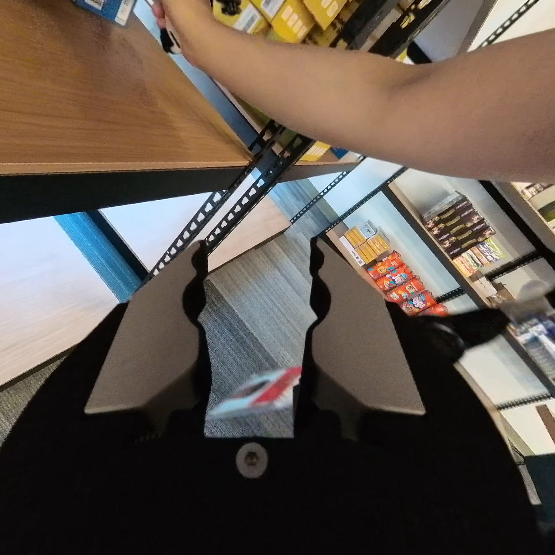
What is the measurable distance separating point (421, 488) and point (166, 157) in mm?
330

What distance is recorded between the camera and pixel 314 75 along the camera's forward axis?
27.5 cm

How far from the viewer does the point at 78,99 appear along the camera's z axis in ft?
0.805

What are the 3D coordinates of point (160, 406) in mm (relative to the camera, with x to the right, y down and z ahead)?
(-27, 30, 64)

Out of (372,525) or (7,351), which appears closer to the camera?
(372,525)

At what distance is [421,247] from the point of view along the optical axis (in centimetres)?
259.6

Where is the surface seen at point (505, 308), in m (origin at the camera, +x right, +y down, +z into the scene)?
(0.224, 0.030, 0.293)

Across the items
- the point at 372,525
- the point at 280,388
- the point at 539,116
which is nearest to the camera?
the point at 372,525

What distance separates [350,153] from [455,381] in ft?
4.773

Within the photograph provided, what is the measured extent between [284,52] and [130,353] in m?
0.334

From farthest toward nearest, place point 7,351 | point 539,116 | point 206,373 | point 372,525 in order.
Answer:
point 7,351 > point 539,116 > point 206,373 > point 372,525

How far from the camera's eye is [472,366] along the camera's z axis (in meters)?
2.874

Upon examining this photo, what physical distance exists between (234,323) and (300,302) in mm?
558

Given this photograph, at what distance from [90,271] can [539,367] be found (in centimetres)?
273.7

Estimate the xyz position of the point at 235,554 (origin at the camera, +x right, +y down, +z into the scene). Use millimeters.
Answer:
(-6, 40, 41)

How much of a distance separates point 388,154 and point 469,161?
2.81 inches

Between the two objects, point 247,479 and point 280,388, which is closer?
point 247,479

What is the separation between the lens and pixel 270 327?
1320mm

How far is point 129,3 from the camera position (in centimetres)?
37.2

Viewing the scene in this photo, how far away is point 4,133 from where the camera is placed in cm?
17.5

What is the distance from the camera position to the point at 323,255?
11.7 cm

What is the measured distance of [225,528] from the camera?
0.044 meters

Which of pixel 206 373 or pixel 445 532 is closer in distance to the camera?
pixel 445 532
